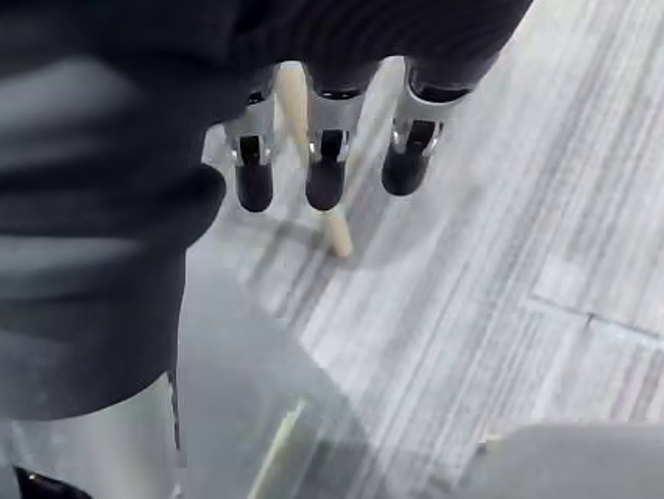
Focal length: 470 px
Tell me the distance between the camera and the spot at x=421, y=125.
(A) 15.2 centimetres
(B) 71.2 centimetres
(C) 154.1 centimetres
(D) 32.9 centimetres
A
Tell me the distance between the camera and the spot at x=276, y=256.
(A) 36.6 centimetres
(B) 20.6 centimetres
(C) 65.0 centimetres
C
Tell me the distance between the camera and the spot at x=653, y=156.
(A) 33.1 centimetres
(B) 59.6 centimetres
B
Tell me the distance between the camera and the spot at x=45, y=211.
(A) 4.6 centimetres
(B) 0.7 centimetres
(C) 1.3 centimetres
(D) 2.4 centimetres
A
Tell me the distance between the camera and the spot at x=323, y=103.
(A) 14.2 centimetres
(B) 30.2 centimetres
A
